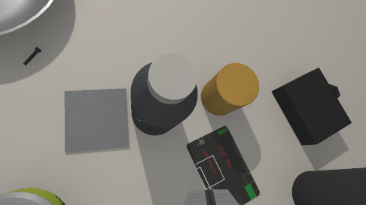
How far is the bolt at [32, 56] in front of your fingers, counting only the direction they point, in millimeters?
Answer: 199 mm.
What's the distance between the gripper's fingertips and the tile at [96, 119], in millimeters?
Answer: 205 mm.
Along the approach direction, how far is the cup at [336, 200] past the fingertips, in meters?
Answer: 0.111 m.
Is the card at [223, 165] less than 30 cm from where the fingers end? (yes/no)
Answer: Yes.
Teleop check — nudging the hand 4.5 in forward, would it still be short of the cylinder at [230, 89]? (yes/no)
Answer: Yes.
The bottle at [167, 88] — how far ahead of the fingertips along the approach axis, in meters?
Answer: 0.079 m.
